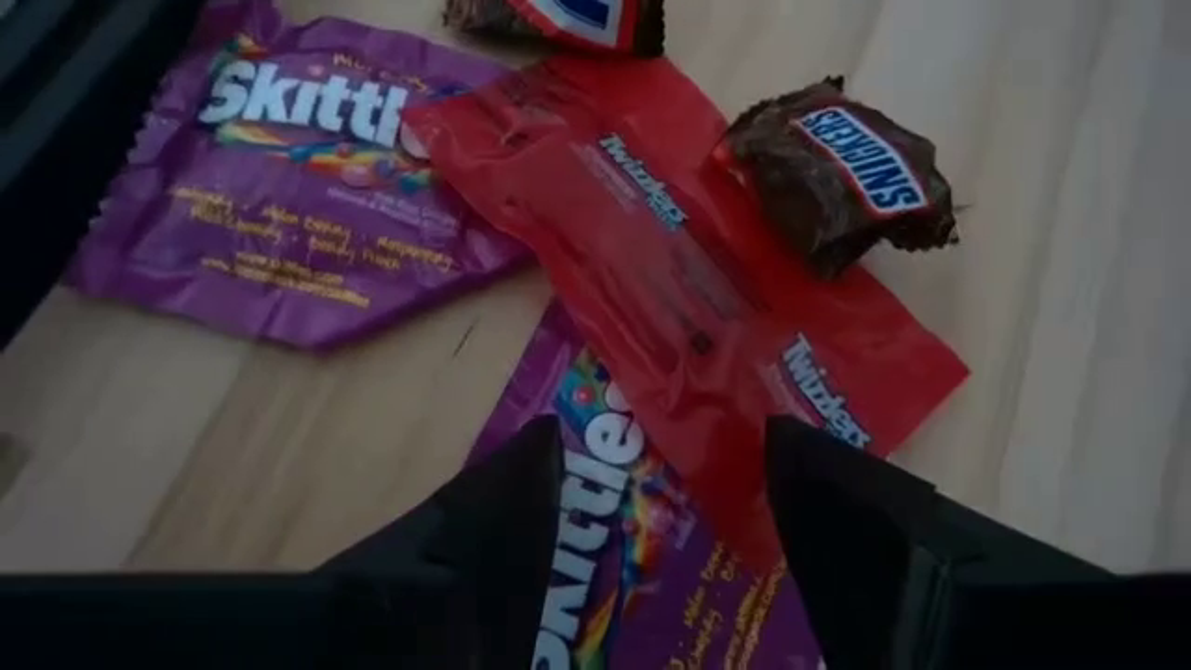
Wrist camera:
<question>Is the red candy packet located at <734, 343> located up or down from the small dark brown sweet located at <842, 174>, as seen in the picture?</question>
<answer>down</answer>
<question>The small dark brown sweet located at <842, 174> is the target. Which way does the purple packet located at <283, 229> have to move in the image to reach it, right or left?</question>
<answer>right</answer>
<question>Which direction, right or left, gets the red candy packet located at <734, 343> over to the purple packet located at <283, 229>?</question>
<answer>left</answer>
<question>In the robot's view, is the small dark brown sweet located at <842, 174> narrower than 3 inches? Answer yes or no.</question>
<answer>yes</answer>
